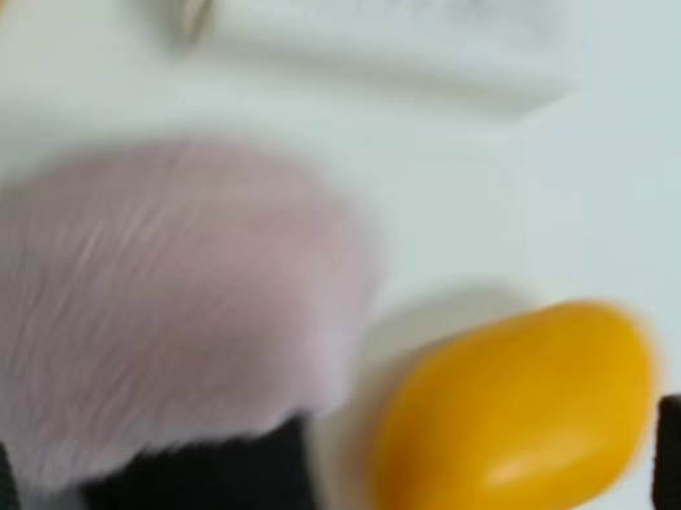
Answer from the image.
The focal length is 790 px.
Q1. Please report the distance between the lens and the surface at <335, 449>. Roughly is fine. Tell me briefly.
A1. I'd estimate 19 cm.

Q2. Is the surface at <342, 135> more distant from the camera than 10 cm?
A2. Yes.

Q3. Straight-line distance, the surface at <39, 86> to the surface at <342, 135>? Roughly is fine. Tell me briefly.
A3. About 7 cm.

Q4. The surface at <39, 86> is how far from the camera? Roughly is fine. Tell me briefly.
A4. About 17 cm from the camera.

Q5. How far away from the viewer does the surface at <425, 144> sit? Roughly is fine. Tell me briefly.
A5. 22 cm, roughly.

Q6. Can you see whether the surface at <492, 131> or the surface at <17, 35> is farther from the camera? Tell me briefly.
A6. It would be the surface at <492, 131>.

